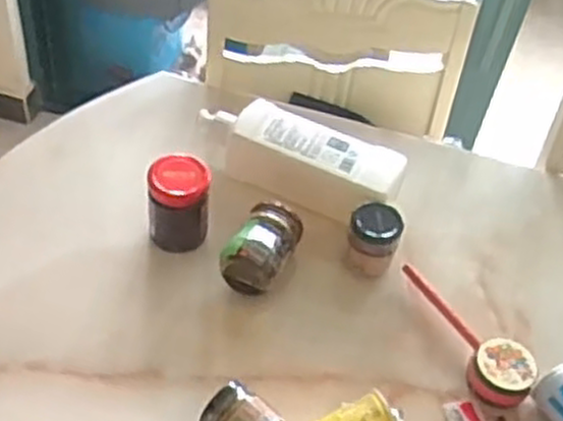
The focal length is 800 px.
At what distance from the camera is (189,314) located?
86.3 centimetres

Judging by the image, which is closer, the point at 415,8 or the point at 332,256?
the point at 332,256

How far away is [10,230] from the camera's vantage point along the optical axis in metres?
0.91

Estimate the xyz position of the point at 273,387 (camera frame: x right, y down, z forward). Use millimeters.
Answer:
(-8, 181, 807)

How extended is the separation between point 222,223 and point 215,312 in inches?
5.05

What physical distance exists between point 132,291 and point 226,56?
0.41 metres

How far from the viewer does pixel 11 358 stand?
0.80 metres

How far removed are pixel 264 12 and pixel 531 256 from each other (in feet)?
1.59

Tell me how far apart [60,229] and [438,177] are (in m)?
0.47

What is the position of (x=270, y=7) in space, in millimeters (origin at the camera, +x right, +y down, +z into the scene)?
(-16, -277, 1106)

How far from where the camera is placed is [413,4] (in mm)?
1103

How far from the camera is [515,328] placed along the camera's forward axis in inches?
34.59

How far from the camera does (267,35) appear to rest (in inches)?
44.32

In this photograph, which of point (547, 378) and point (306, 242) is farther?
point (306, 242)

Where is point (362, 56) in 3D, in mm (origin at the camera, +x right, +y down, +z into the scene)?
(116, -219, 1152)

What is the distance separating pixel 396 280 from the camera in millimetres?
907

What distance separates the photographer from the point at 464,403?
2.674ft

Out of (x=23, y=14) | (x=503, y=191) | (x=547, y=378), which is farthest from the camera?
(x=23, y=14)

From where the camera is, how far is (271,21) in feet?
3.67

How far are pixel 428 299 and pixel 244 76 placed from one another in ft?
1.48

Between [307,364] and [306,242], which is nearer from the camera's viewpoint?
[307,364]

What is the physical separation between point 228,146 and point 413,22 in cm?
34.6

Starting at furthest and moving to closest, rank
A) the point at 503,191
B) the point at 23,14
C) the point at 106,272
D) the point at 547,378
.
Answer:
1. the point at 23,14
2. the point at 503,191
3. the point at 106,272
4. the point at 547,378
